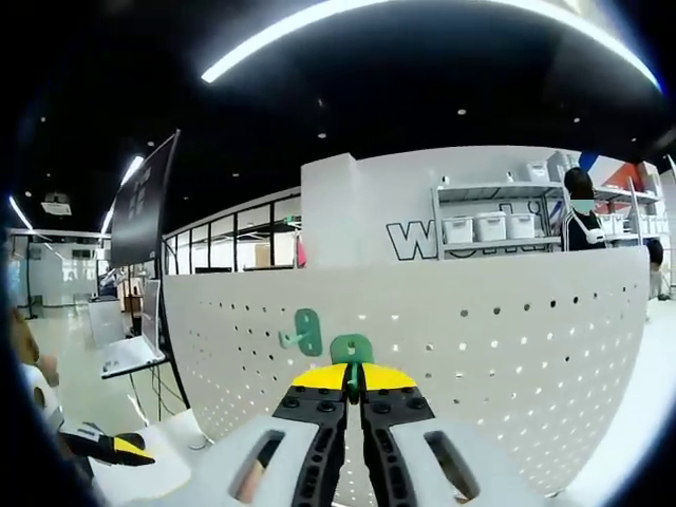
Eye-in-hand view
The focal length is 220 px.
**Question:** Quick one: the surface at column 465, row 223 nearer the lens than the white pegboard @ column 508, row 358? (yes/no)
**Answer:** No

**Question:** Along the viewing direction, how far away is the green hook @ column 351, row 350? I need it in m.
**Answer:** Close to 0.12 m.

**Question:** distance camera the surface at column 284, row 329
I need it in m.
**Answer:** 0.20 m, roughly.

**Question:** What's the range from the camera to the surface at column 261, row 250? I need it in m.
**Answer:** Depth: 3.99 m.

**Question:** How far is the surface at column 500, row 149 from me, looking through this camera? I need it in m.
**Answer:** Close to 2.09 m.

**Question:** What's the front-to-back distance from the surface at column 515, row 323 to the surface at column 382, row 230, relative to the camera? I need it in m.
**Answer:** 2.55 m behind.

